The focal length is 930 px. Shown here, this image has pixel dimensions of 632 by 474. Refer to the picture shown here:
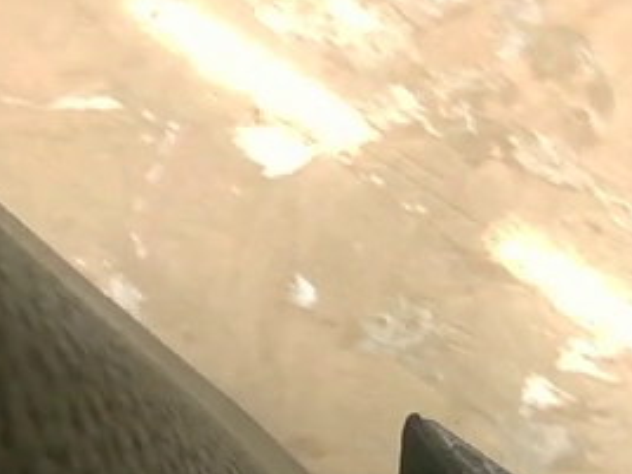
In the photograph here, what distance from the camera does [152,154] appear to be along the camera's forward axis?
12.32 inches

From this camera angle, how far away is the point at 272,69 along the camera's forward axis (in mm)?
311

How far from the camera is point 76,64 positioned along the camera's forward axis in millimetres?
323

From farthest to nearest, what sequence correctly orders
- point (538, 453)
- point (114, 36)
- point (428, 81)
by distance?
point (114, 36)
point (428, 81)
point (538, 453)

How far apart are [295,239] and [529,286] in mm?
73

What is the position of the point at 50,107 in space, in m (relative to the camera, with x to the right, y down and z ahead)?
(-0.093, -0.045, 0.322)

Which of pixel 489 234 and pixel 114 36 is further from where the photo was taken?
pixel 114 36

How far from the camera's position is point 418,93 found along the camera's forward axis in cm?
30.1

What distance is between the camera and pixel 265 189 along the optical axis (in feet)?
0.997

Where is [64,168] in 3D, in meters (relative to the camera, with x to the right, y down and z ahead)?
(-0.087, -0.023, 0.317)

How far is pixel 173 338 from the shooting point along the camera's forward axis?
0.301 m

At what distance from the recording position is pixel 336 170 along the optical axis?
0.988ft

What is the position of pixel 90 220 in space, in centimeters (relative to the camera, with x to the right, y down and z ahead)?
(-7.7, -0.5, 31.2)

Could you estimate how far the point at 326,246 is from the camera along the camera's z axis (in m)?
0.297

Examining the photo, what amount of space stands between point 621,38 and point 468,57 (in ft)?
0.146

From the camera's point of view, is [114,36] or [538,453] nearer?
[538,453]

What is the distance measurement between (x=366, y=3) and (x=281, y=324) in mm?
106

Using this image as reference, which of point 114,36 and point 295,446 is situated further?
point 114,36

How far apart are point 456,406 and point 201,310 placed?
8.6 centimetres

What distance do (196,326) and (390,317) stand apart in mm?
62

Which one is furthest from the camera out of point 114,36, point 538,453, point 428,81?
point 114,36

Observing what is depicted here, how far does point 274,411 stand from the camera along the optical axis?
291 millimetres
